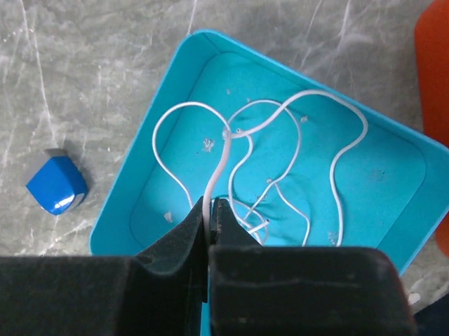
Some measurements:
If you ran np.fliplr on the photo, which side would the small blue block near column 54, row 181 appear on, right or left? right
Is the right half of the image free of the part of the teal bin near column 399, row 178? no
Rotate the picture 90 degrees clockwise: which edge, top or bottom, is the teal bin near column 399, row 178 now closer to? bottom
